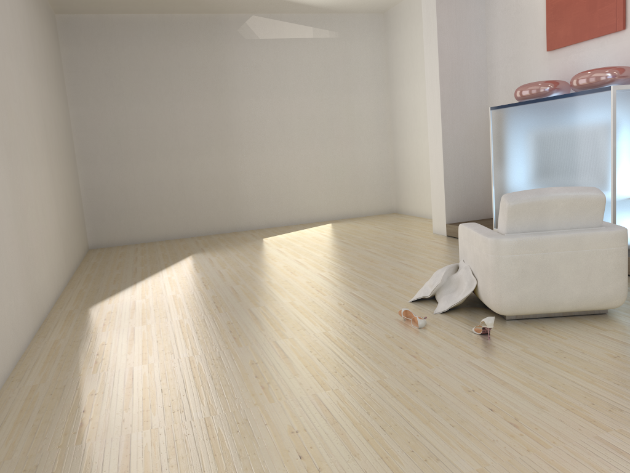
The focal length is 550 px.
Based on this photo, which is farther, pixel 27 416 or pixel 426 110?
pixel 426 110

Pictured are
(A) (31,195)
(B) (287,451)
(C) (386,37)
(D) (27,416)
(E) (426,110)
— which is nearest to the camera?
(B) (287,451)

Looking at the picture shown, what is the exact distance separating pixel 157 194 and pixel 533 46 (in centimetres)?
593

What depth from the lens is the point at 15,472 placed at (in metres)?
2.27

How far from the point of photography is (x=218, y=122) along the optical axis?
29.8ft

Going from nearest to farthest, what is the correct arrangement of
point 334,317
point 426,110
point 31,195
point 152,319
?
point 334,317 < point 152,319 < point 31,195 < point 426,110

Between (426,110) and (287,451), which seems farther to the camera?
(426,110)

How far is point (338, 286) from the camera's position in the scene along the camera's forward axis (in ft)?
16.3

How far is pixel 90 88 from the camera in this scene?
332 inches

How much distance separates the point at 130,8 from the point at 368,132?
439 centimetres

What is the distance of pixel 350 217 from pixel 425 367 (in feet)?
23.2

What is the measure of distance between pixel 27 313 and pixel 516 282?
349 cm

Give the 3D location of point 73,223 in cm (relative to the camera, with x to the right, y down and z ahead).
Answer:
(-320, -17, 722)

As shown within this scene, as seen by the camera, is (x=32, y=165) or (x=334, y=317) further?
(x=32, y=165)

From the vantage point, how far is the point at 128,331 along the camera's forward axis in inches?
162

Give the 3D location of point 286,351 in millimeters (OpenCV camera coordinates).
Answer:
(-179, 718, 3415)

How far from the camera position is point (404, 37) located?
910cm

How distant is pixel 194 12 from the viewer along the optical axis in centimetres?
865

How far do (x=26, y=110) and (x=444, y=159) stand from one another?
15.7ft

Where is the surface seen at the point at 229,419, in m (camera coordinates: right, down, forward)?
(-0.40, 0.86, 2.58)

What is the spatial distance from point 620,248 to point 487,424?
179 cm

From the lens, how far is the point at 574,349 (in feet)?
10.1

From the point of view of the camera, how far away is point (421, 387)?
2752 mm
